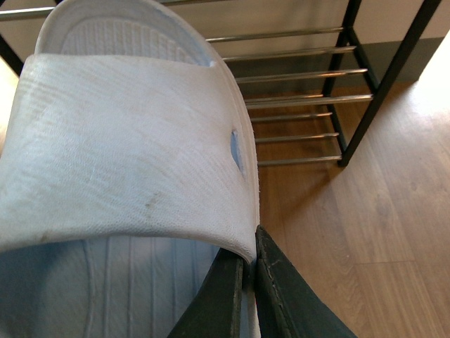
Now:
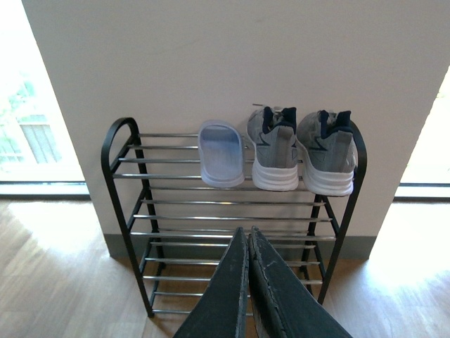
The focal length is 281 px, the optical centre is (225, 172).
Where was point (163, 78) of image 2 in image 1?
out of view
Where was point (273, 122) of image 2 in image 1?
out of view
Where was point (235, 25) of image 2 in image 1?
out of view
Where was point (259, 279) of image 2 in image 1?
on the gripper
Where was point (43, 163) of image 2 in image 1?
out of view
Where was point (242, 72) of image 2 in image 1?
out of view
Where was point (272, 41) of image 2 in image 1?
out of view
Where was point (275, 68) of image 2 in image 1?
out of view
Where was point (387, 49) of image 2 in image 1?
out of view
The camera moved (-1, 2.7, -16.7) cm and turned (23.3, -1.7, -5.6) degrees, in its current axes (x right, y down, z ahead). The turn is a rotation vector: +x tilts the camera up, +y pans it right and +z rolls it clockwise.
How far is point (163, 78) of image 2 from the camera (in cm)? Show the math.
Same point in image 1: out of view, so can't triangulate
Estimated depth ≈ 62.2 cm
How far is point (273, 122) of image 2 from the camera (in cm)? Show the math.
Same point in image 1: out of view, so can't triangulate
Estimated depth ≈ 50.1 cm
